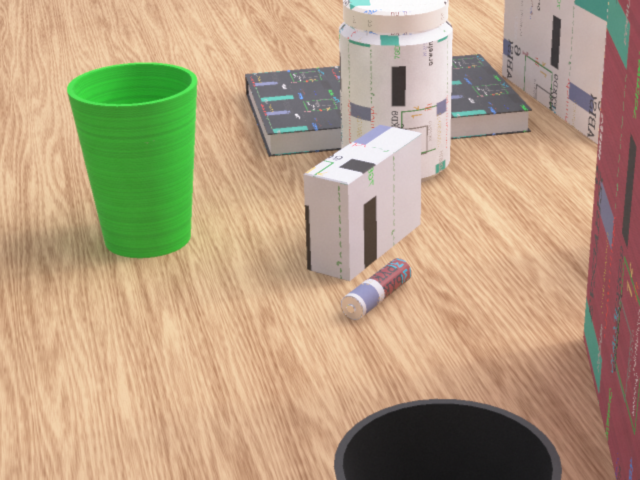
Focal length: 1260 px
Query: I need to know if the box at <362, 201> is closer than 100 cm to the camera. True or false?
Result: True.
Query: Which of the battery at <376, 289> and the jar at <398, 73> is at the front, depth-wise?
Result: battery
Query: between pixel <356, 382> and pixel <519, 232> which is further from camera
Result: pixel <519, 232>
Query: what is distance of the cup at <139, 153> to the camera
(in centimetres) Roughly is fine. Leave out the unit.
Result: 70
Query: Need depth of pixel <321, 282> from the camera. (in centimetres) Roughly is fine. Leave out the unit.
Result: 70
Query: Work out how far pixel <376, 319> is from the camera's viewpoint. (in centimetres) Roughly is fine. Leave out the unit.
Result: 66
